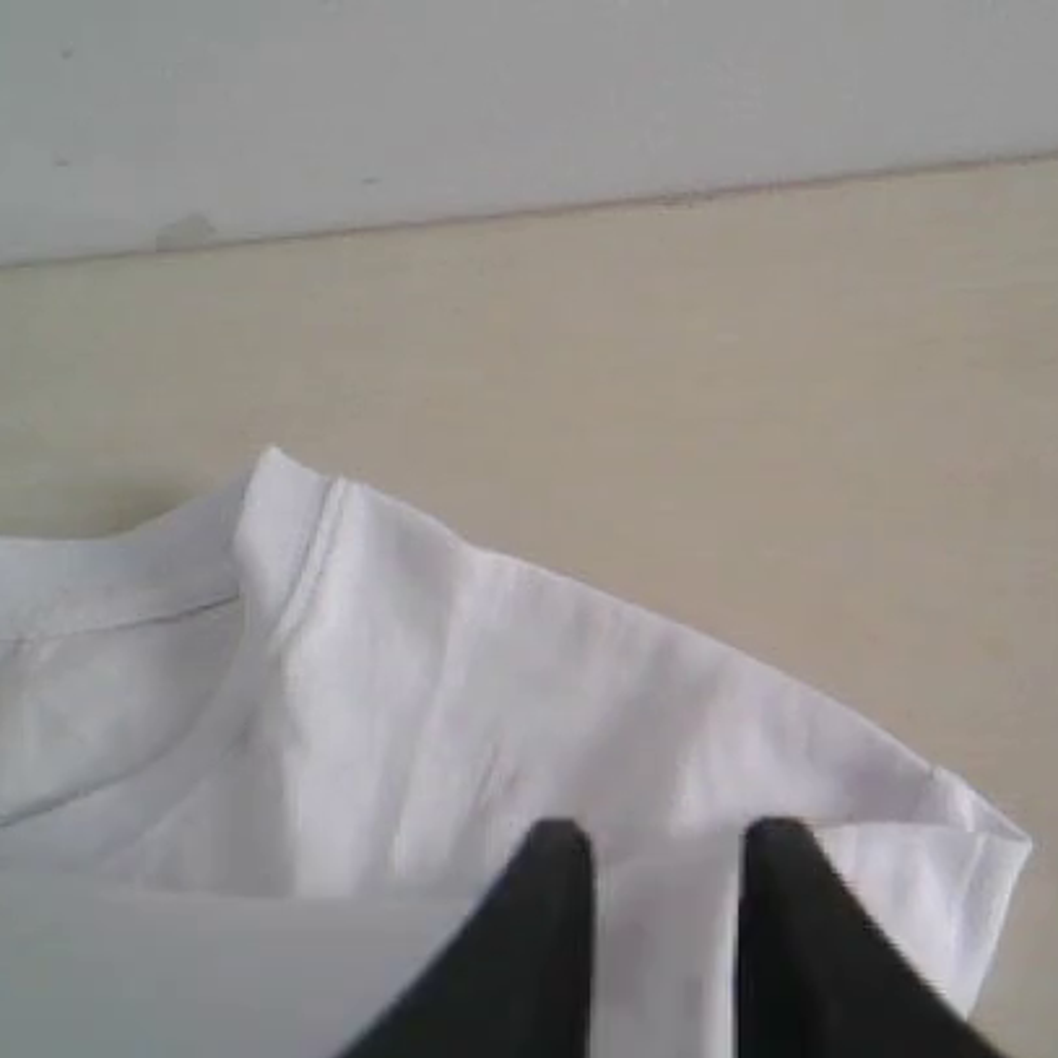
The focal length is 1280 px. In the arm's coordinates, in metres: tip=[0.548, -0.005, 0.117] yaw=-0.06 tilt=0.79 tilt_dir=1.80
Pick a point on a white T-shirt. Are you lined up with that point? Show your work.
White T-shirt: pixel (235, 713)
Spot straight below the gripper: (841, 1004)
Error right in the picture ≈ -0.123 m
Error up in the picture ≈ 0.059 m
Picture right, in the arm's axes = (cos(yaw), sin(yaw)) = (cos(-0.06), sin(-0.06)) = (0.998, -0.060)
Picture up, in the arm's axes = (-sin(yaw), cos(yaw)) = (0.060, 0.998)
Move = error right × picture right + error up × picture up = -0.123 × (0.998, -0.060) + 0.059 × (0.060, 0.998) = (-0.119, 0.066) m
Target = tip + move = (0.548, -0.005) + (-0.119, 0.066) = (0.429, 0.061) m
Distance to move = √((-0.119)² + 0.066²) = 0.136 m
Lined up (within 0.02 m)? 0.136 ≥ 0.02, so no
